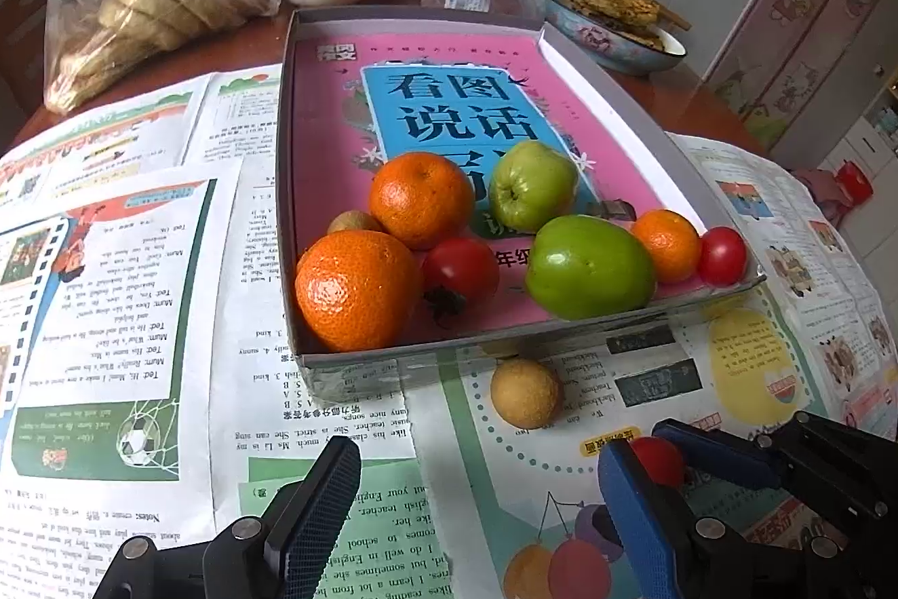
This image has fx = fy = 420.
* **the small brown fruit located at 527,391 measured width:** 26 mm.
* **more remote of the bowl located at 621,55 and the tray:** The bowl.
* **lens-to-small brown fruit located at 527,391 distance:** 142 mm.
